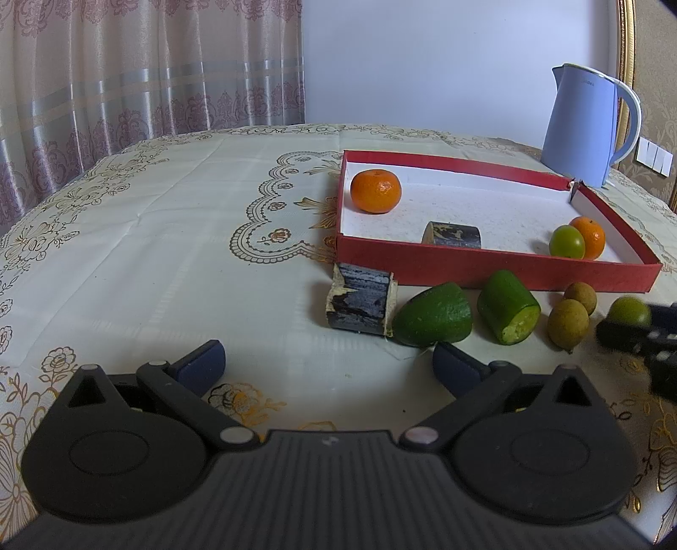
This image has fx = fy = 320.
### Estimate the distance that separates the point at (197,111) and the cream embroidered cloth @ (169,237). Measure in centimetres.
About 77.4 centimetres.

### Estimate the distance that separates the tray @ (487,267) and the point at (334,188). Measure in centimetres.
About 19.2 centimetres.

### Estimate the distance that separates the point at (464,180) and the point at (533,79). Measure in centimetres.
About 92.0 centimetres.

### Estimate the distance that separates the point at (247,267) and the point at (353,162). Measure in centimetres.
About 18.1 centimetres.

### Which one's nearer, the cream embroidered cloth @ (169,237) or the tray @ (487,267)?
Closer: the tray

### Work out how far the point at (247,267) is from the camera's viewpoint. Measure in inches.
Approximately 8.4 inches.

